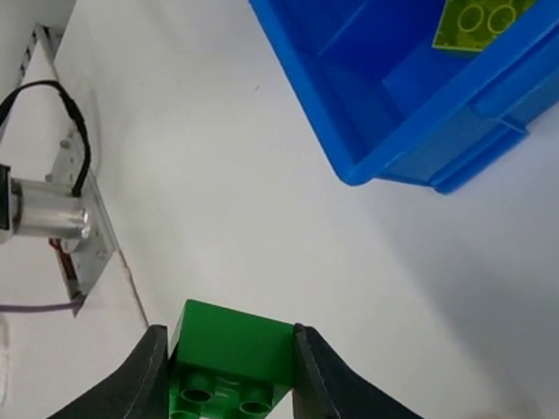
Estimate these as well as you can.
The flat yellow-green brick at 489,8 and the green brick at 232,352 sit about 22.5 centimetres from each other.
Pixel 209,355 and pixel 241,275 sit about 29.4 centimetres from each other.
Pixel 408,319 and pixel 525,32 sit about 17.1 centimetres from each other.
